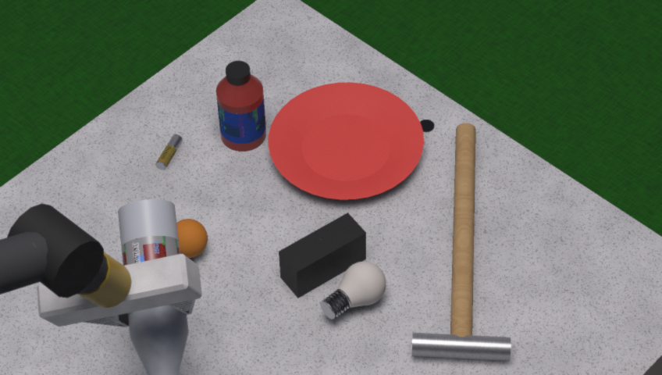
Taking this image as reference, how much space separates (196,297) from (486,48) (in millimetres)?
1583

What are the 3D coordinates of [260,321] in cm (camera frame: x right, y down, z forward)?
(-8.2, 15.4, 185.5)

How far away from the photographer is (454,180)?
196.6 cm

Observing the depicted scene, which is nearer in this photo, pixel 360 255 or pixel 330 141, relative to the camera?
pixel 360 255

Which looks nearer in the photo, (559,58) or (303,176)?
(303,176)

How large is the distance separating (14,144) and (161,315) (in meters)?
1.349

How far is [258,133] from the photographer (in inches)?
79.05

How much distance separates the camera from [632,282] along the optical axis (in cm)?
188.1

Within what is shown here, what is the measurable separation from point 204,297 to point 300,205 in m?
0.175

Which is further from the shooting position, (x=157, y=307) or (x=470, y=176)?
(x=470, y=176)

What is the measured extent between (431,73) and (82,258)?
167.2 cm

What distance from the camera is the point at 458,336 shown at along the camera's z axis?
5.927 feet

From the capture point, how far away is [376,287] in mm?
1834

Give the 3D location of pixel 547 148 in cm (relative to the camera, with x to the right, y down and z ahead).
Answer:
(38.7, -7.0, 287.1)

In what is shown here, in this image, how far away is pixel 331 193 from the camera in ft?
6.407

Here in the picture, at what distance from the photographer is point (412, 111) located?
2.032 m

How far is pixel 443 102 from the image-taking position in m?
2.067

